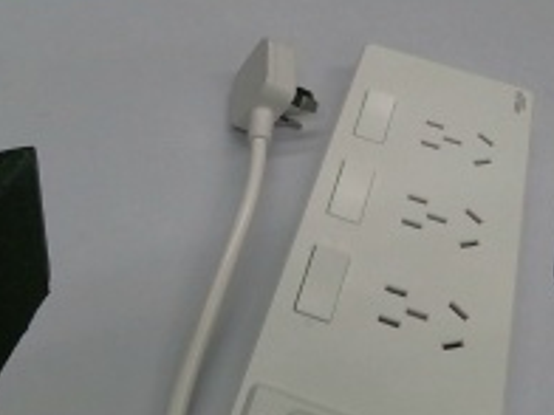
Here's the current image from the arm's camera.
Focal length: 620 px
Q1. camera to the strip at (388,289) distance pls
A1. The depth is 22.9 centimetres.

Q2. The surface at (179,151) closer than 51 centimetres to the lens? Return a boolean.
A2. true

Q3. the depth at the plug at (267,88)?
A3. Estimated at 26.9 centimetres.

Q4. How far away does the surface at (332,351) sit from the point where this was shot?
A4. I'd say 21.4 centimetres.

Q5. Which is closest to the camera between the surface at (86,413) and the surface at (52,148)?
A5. The surface at (86,413).

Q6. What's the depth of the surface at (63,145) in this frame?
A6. The depth is 28.1 centimetres.

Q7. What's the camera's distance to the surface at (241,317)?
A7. That's 24.4 centimetres.

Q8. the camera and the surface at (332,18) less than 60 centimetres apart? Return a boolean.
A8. true

